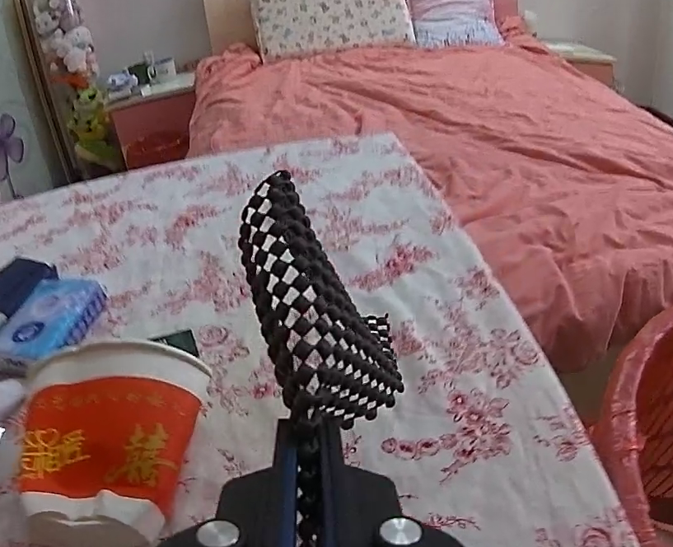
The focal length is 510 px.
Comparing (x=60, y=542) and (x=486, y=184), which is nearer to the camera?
(x=60, y=542)

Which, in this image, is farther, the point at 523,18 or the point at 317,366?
the point at 523,18

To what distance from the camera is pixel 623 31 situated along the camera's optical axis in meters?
2.410

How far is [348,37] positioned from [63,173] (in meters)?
1.568

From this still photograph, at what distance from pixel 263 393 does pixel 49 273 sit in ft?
0.642

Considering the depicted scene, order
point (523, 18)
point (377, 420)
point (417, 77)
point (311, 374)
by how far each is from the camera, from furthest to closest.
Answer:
point (523, 18) > point (417, 77) > point (377, 420) > point (311, 374)

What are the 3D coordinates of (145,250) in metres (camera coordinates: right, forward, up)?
(-0.142, 0.360, 0.019)

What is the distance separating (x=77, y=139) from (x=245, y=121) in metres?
1.282

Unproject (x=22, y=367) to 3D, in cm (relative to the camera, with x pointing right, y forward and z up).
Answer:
(-17.9, 24.6, -5.1)

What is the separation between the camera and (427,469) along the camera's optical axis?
0.646ft

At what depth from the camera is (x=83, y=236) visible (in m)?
0.388

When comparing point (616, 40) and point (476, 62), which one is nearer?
point (476, 62)

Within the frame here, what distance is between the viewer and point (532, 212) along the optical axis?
32.94 inches

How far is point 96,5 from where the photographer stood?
6.513 ft

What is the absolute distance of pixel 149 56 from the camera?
2174mm

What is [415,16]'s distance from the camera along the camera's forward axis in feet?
6.722

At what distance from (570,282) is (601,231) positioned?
0.513 feet

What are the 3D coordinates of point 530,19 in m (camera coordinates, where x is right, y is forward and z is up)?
(1.014, 2.261, 1.331)

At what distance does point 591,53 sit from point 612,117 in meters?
1.265

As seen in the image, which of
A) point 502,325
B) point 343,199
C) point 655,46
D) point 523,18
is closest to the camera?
point 502,325

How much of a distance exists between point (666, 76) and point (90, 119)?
321.0 cm

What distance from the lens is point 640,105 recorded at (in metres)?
2.677

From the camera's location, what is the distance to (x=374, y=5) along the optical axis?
1.983 m
